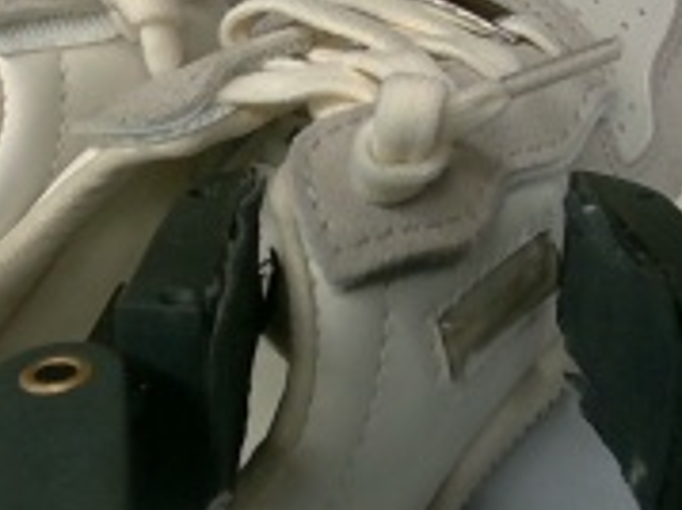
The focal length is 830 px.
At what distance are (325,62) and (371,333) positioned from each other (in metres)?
0.030

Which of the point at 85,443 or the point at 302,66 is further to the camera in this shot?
the point at 302,66

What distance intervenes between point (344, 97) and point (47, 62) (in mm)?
38

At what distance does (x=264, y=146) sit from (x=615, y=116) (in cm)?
4.8

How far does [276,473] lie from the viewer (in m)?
0.078

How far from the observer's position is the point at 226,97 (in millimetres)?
89

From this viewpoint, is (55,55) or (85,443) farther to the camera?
(55,55)

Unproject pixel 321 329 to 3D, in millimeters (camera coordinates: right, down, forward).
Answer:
(-2, 6, 75)

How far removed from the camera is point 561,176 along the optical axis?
96mm

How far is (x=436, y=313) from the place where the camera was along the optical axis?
8.2 centimetres

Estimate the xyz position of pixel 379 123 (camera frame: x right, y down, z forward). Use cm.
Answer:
(0.3, -1.2, 7.3)

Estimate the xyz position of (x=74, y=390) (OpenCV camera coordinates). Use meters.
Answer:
(-0.020, 0.010, 0.065)

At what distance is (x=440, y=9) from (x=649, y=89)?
0.125 feet

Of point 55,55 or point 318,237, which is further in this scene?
point 55,55

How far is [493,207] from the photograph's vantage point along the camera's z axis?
85 mm

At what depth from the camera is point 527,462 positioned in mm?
134

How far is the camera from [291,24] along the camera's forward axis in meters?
0.093

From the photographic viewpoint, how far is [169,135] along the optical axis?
0.291 ft

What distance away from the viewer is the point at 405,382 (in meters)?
0.081

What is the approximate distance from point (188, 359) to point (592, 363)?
42 mm
